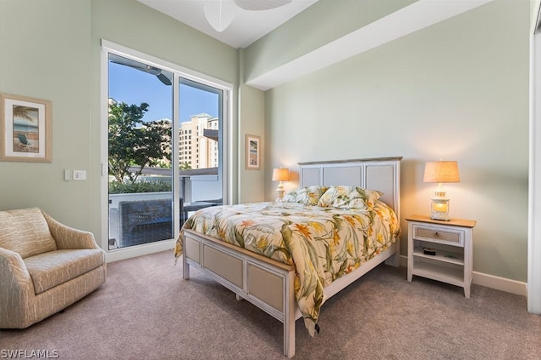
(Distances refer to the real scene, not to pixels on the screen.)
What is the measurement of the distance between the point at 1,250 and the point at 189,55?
3.47m

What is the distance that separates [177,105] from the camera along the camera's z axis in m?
3.91

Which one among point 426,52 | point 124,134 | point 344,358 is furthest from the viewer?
point 124,134

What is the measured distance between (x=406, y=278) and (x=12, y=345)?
3.48 meters

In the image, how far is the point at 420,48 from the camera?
2942 millimetres

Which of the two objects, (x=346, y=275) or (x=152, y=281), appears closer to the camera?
(x=346, y=275)

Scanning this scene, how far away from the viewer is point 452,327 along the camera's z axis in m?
1.82

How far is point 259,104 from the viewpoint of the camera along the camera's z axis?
496cm

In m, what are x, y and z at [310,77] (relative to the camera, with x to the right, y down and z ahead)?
(0.71, -1.80, 4.17)

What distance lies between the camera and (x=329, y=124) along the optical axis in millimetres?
3879

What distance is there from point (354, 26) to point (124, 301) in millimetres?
3958

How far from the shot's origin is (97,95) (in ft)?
10.0

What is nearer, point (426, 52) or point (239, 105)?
point (426, 52)

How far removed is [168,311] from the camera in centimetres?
204

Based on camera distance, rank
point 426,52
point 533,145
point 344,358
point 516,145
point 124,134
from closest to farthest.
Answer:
1. point 344,358
2. point 533,145
3. point 516,145
4. point 426,52
5. point 124,134

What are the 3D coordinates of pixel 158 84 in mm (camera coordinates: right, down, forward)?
(-1797, -1523, 3772)

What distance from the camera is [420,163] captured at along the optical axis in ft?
9.67

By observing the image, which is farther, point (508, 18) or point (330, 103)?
point (330, 103)

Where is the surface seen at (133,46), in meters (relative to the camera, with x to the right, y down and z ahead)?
(-1.95, -1.90, 3.35)

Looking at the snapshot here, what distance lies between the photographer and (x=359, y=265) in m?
2.21

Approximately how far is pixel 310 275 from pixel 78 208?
294cm

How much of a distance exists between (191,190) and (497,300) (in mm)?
4153

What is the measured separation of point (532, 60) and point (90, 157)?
4.66 metres
